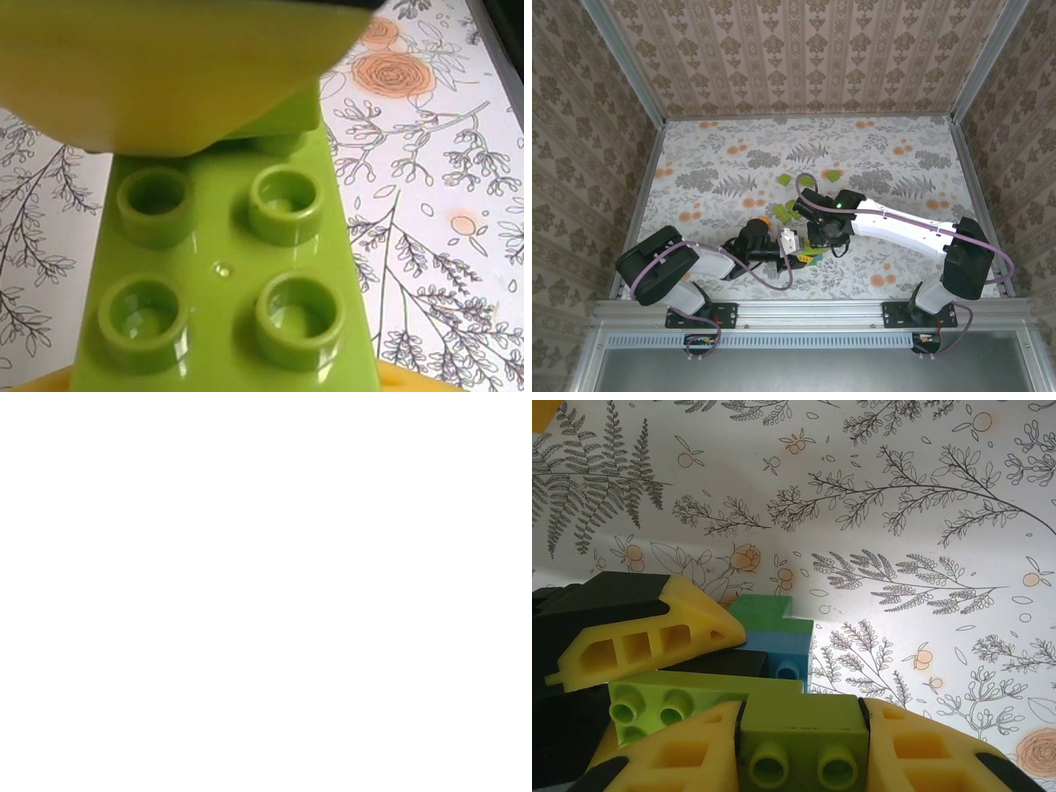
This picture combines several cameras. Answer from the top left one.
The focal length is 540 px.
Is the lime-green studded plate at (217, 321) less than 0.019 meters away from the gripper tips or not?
no
